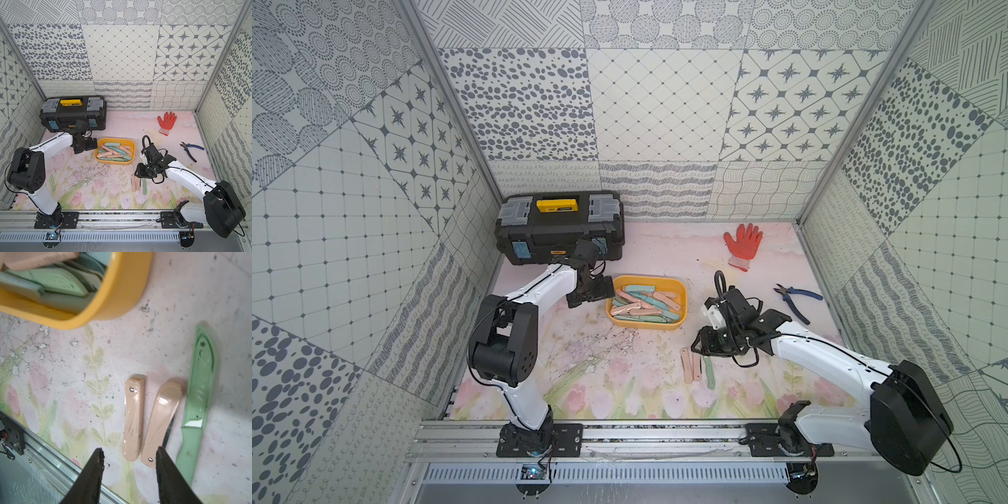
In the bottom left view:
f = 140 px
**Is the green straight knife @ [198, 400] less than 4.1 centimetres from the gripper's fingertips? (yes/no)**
no

